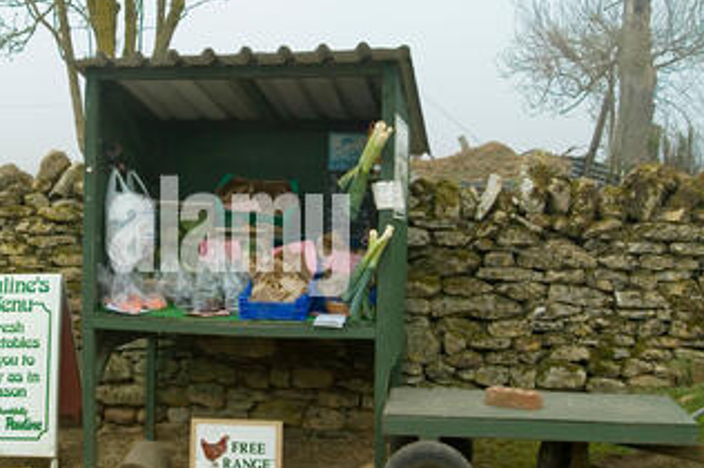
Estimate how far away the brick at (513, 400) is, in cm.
446.5
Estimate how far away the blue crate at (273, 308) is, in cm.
498.8
